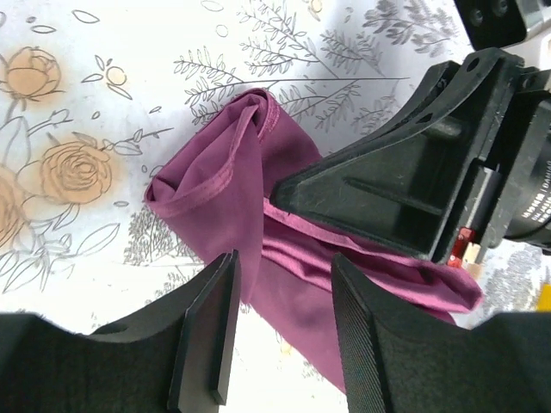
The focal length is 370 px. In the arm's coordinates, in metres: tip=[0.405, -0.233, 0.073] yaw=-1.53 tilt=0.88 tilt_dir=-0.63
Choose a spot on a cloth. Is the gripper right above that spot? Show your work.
Cloth: at (209, 189)
Spot straight below the gripper: (243, 238)
Offset right in the picture ≈ -0.017 m
Offset up in the picture ≈ 0.026 m
Picture right, in the arm's axes = (cos(yaw), sin(yaw)) = (cos(-1.53), sin(-1.53)) = (0.041, -0.999)
Picture up, in the arm's axes = (-sin(yaw), cos(yaw)) = (0.999, 0.041)
Move = offset right × picture right + offset up × picture up = -0.017 × (0.041, -0.999) + 0.026 × (0.999, 0.041) = (0.025, 0.018) m
New position = tip + move = (0.405, -0.233) + (0.025, 0.018) = (0.430, -0.215) m
Distance to move = √(0.025² + 0.018²) = 0.031 m
Lined up (within 0.02 m)? 0.031 ≥ 0.02, so no
